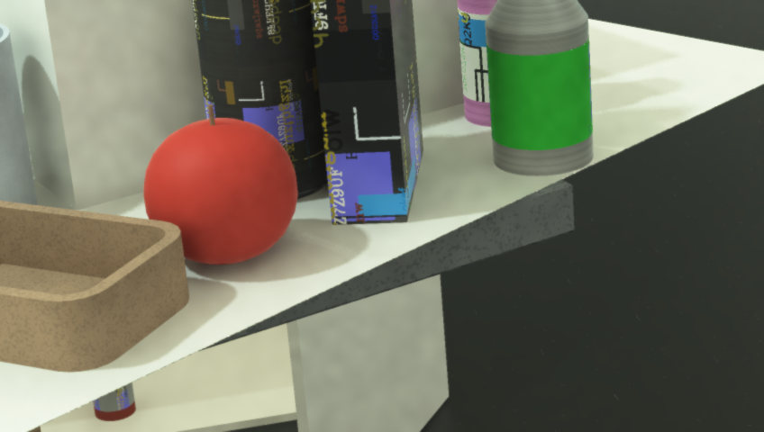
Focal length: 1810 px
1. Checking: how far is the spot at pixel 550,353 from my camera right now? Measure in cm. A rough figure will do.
259 cm
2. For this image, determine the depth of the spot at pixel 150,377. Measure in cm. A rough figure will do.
259 cm
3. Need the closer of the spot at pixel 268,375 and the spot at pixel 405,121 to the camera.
the spot at pixel 405,121
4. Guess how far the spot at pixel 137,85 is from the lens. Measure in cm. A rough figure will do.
98 cm
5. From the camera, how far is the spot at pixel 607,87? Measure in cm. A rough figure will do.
111 cm
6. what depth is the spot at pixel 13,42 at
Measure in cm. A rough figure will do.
101 cm
